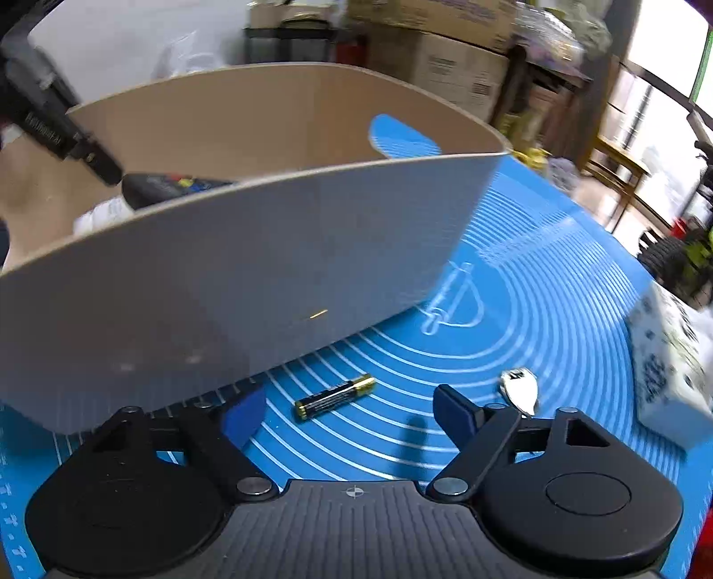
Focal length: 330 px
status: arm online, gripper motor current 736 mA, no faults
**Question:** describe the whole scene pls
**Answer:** A black two-fingered gripper is reaching over a blue surface with white curved lines, where a small black and gold cylinder and a small silvery object are lying. A big open container with a few items inside takes up the left side, and a white patterned pack sits at the right edge. Behind are stacked cardboard boxes, a wooden chair or stool and part of a bike by a bright window.

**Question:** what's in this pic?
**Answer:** A wrist camera view of a black gripper over a blue patterned surface, with a small battery-like cylinder in front of it and a large open bin alongside.

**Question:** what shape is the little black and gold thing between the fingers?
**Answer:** It's a small cylinder.

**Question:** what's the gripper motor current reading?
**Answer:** It's reading 736 mA.

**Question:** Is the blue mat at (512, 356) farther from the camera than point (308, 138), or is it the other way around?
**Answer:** point (308, 138)

